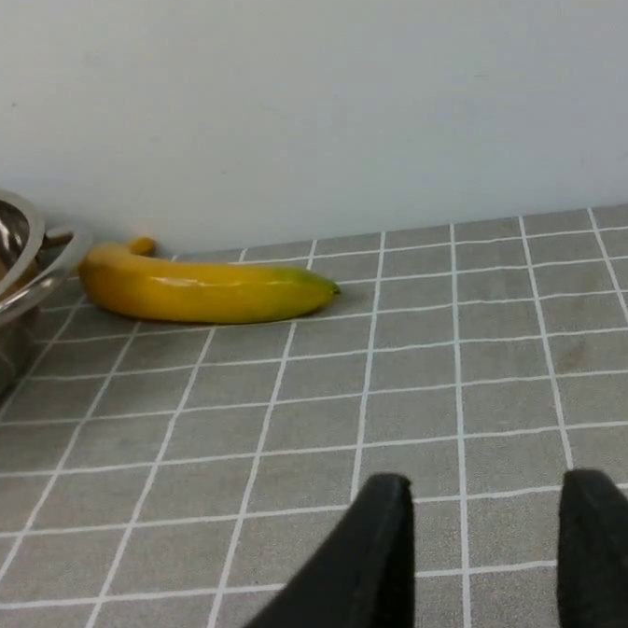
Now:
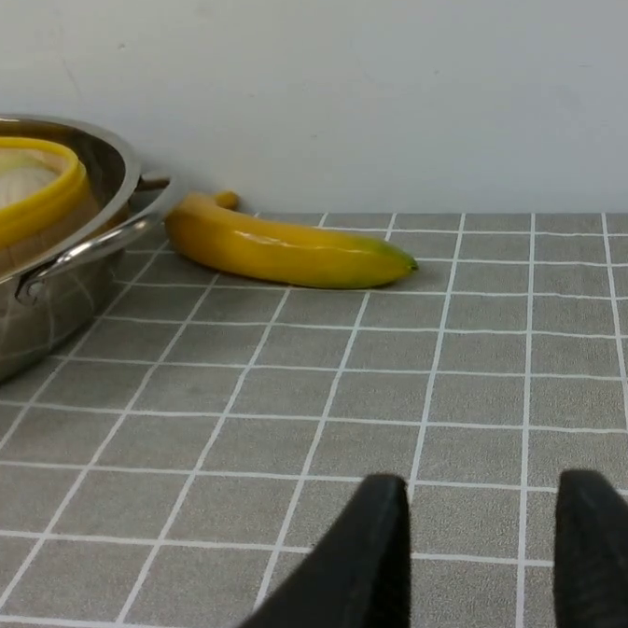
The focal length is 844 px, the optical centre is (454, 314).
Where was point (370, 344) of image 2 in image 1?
[300, 374]
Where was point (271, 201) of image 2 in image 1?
[189, 241]
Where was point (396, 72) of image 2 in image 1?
[298, 100]
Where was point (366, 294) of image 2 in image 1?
[292, 324]
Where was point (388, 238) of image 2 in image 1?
[310, 265]
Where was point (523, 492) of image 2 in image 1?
[462, 501]
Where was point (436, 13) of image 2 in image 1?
[330, 38]
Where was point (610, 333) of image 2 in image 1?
[536, 333]
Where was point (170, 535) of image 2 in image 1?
[111, 591]
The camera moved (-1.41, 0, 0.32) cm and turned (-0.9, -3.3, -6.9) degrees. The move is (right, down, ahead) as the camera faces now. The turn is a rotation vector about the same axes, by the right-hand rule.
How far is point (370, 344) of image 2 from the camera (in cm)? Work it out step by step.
Match in image 1: (300, 374)
Lens distortion: small
With the camera's turn undone = (300, 374) rotated by (0.9, 3.3, 6.9) degrees = (345, 344)
Parallax in x = 345 - 370 = -25 px
Pixels from centre = 345 - 454 = -109 px
Depth = (focal length * move right - pixels from centre * move ahead) / parallax = (844 * (-1.41) - (-109) * 0.32) / (-25) = (-1190.04 - (-34.88)) / (-25) = -1155.16 / (-25) = 46.2 cm
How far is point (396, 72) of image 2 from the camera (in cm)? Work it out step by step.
Match in image 1: (298, 100)
Lens distortion: small
With the camera's turn undone = (298, 100) rotated by (0.9, 3.3, 6.9) degrees = (375, 73)
Parallax in x = 375 - 396 = -21 px
Pixels from centre = 375 - 454 = -79 px
Depth = (focal length * move right - pixels from centre * move ahead) / parallax = (844 * (-1.41) - (-79) * 0.32) / (-21) = (-1190.04 - (-25.28)) / (-21) = -1164.76 / (-21) = 55.5 cm
